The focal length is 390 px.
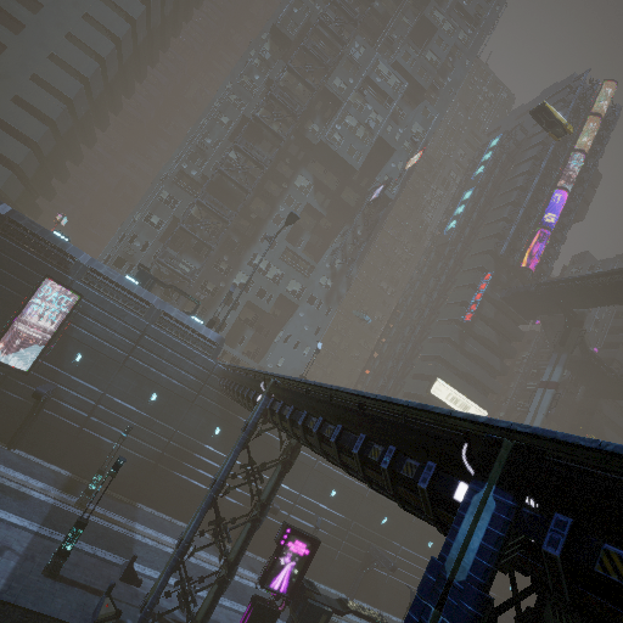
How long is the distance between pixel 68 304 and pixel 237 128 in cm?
3283

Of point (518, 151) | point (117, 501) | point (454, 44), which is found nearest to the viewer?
point (117, 501)

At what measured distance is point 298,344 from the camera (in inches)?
1928

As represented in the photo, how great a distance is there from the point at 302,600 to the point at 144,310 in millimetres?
21950

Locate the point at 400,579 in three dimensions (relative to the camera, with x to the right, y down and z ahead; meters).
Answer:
(8.38, 25.52, 35.65)

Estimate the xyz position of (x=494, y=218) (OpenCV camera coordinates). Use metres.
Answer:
(27.89, -14.00, 62.95)

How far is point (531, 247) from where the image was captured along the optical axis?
62.3m

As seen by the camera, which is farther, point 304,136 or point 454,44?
point 454,44

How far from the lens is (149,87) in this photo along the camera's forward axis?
73.3m

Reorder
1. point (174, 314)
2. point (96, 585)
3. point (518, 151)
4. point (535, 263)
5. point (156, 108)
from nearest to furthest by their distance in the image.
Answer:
1. point (96, 585)
2. point (174, 314)
3. point (535, 263)
4. point (518, 151)
5. point (156, 108)

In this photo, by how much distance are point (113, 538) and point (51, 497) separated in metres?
4.56

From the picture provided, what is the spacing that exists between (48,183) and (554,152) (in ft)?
240

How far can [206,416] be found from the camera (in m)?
30.2

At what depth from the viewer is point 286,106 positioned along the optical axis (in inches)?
1896

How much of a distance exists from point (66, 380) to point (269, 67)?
4430 cm

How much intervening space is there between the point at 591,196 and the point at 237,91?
65014 millimetres

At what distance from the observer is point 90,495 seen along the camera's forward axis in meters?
22.3

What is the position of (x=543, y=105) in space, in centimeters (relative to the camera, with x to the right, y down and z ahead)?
(2161, -1917, 3957)

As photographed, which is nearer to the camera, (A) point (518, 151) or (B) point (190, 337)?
(B) point (190, 337)

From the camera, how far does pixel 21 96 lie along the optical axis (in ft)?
129

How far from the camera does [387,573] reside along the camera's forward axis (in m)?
35.3

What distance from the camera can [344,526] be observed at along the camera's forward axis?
33809 millimetres

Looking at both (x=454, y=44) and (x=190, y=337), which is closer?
(x=190, y=337)
